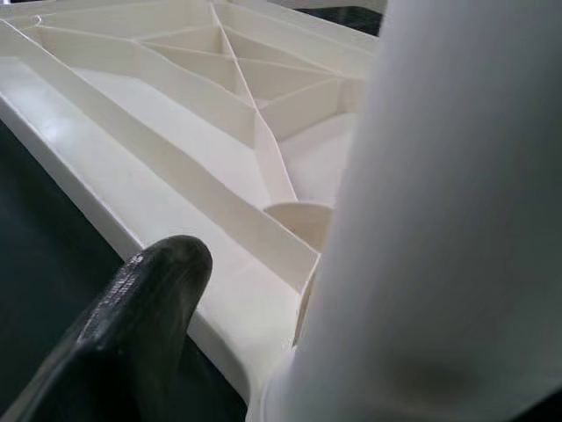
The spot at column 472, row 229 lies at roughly 69 mm from the camera.
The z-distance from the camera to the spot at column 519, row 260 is 68 mm.
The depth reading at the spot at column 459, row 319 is 77 mm.
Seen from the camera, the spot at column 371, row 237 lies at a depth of 69 mm.
